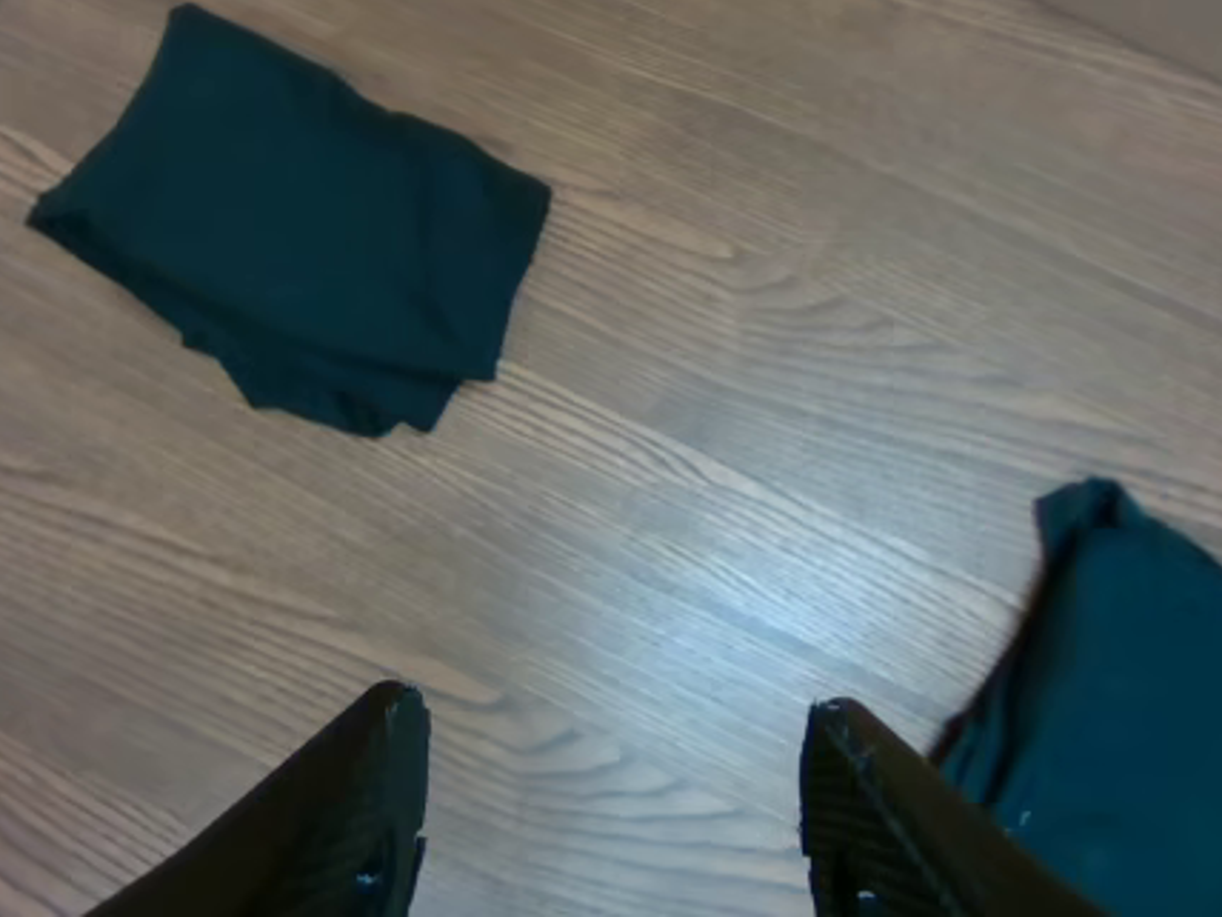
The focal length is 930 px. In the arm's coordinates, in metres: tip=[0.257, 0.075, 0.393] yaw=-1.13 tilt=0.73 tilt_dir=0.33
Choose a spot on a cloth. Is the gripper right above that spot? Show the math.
Cloth: pixel (306, 221)
Where the gripper would land: (544, 671)
Offset right in the picture ≈ -0.131 m
Offset up in the picture ≈ 0.222 m
Picture right, in the arm's axes = (cos(yaw), sin(yaw)) = (cos(-1.13), sin(-1.13)) = (0.427, -0.904)
Picture up, in the arm's axes = (-sin(yaw), cos(yaw)) = (0.904, 0.427)
Move = offset right × picture right + offset up × picture up = -0.131 × (0.427, -0.904) + 0.222 × (0.904, 0.427) = (0.145, 0.213) m
Goal = tip + move = (0.257, 0.075) + (0.145, 0.213) = (0.402, 0.288) m
Length of the move = √(0.145² + 0.213²) = 0.258 m
Lined up (within 0.02 m)? 0.258 ≥ 0.02, so no
